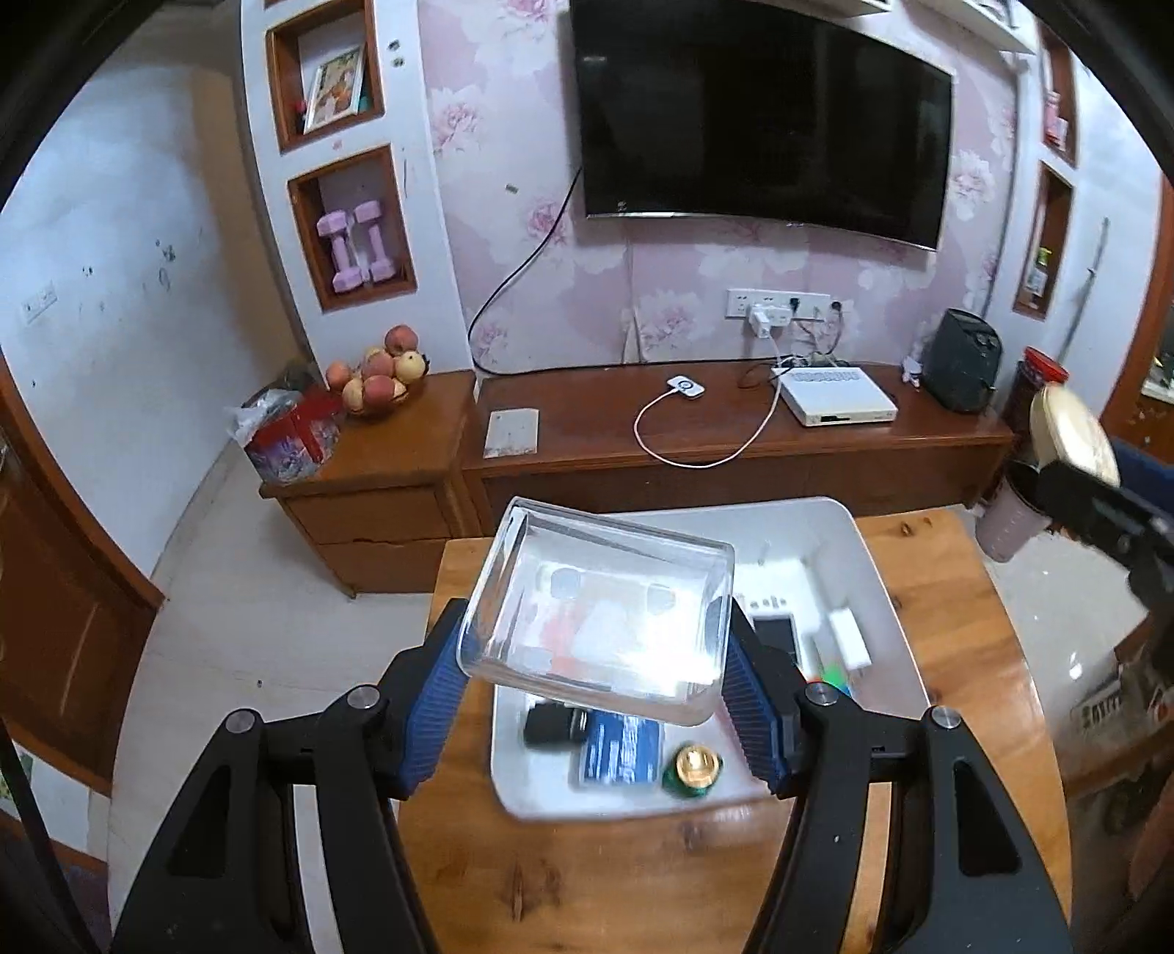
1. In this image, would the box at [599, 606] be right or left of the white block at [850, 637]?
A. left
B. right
A. left
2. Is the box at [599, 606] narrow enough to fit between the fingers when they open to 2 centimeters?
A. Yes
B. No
B. No
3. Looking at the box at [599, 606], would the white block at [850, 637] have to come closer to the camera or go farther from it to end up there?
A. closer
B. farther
A. closer
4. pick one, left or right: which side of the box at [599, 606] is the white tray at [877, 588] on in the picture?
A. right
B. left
A. right
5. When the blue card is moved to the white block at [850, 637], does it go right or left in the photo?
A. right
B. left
A. right
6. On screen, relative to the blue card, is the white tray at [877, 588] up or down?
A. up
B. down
A. up
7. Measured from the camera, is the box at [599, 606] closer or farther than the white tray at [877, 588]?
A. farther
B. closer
B. closer
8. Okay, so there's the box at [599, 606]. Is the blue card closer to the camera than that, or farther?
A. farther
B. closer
A. farther
